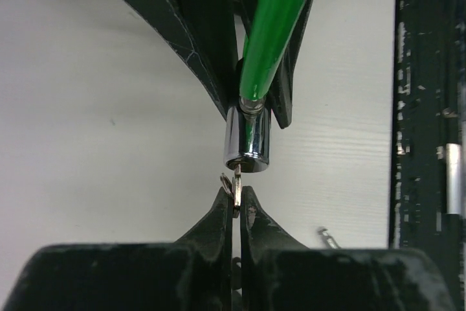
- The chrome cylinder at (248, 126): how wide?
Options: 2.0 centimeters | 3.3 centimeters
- 2.0 centimeters
